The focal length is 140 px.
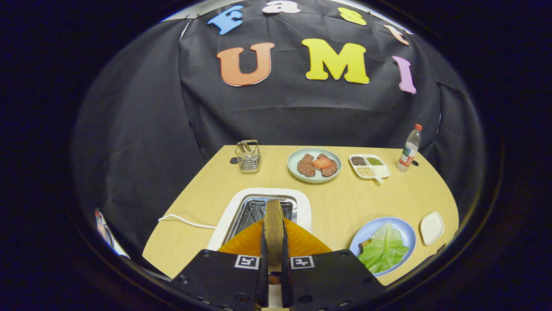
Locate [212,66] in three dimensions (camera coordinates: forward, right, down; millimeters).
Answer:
(532, -375, -587)

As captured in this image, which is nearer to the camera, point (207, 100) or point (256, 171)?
point (256, 171)

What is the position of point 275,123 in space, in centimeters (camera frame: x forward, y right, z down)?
(70.5, -2.4, -21.1)

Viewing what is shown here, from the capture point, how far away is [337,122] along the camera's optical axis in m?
0.681

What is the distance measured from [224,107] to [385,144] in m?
1.012

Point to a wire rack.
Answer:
(247,156)

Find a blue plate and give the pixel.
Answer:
(405, 229)

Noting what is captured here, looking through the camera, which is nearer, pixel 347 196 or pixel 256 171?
pixel 347 196

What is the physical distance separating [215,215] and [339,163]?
449 mm

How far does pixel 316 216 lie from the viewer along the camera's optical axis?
12.28 inches

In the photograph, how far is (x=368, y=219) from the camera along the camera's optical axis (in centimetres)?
27.8

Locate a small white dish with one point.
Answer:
(432, 228)

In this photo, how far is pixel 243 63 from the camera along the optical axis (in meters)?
0.538

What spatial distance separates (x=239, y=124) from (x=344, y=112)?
56.6 centimetres

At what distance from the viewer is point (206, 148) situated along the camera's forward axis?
2.567 ft

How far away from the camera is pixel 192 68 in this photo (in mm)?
515

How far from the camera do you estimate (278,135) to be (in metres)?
0.739

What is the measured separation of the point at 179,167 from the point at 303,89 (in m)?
0.824

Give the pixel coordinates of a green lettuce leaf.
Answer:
(384, 250)

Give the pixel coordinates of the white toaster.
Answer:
(304, 203)

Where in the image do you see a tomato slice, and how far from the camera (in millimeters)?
[325,162], 478 millimeters

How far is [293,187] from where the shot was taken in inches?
16.36

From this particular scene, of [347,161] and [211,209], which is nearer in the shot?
[211,209]
